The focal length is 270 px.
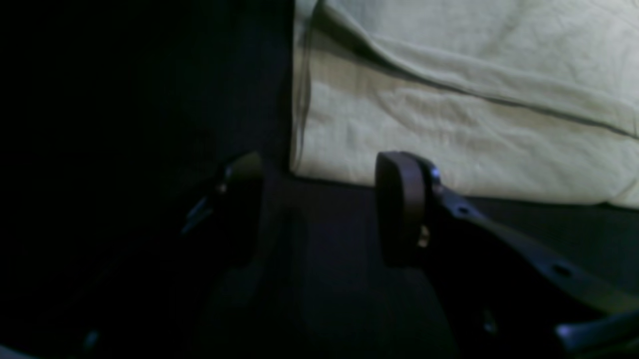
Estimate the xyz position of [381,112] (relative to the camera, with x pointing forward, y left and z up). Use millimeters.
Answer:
(198, -42, 51)

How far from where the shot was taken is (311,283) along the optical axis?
0.539ft

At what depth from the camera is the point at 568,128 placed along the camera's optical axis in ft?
0.76

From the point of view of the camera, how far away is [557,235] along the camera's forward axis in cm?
21.1

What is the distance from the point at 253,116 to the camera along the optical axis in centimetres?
18.1

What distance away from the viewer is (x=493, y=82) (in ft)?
0.74

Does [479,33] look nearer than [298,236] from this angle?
No

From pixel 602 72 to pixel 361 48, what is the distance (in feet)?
0.79

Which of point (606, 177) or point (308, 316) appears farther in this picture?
point (606, 177)

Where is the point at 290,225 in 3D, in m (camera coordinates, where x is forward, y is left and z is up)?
(0.170, 0.021, -0.027)

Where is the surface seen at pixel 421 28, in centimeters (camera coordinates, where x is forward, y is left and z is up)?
(22.2, -8.0, 12.7)

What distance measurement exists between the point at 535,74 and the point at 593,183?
104 mm

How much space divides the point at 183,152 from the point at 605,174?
332 millimetres

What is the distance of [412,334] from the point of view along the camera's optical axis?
16.8 cm

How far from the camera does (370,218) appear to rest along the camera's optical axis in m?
0.18

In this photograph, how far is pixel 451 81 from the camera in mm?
218

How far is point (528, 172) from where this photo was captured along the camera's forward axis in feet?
0.70

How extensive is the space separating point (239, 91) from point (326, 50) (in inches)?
2.79

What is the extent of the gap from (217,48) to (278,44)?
0.04 metres

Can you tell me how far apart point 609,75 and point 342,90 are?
26.8cm

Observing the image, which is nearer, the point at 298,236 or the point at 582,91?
the point at 298,236
